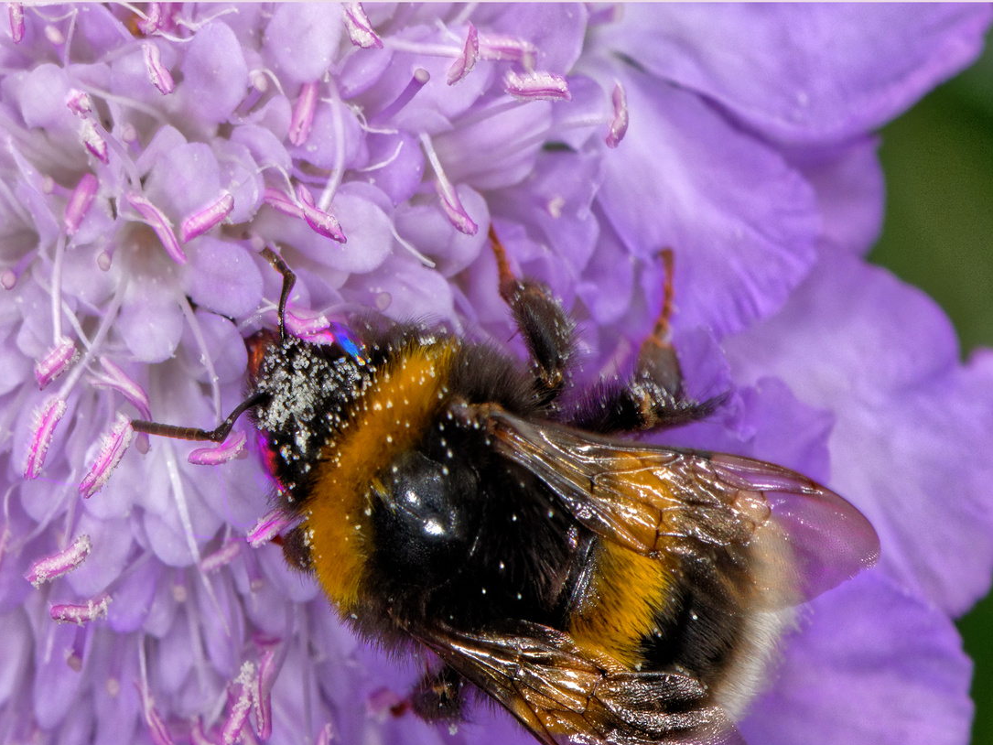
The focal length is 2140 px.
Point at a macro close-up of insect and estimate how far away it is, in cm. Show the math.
Location: (547, 545)
Opposite edges: (257, 337), (755, 692)
Apparent size = √((755 - 257)² + (692 - 337)²) = 612 px
Physical size ≈ 1.7 cm
Depth = focal length · physical size / apparent size = 2140 · 1.7 / 612 = 5.9 cm
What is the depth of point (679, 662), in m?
0.060
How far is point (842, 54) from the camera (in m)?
0.065
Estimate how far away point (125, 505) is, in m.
0.063
